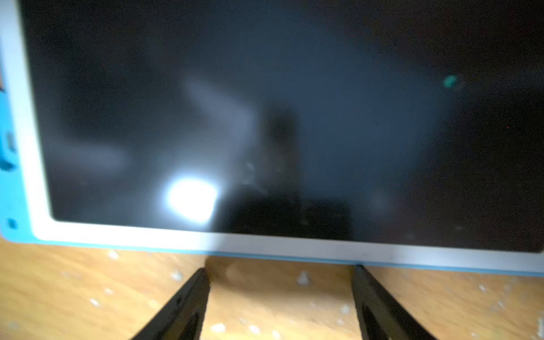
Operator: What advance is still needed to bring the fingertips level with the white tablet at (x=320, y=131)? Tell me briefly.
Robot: 1.8 centimeters forward.
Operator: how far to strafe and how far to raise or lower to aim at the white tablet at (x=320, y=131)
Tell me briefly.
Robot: Move 2.0 centimeters right and 6.5 centimeters up.
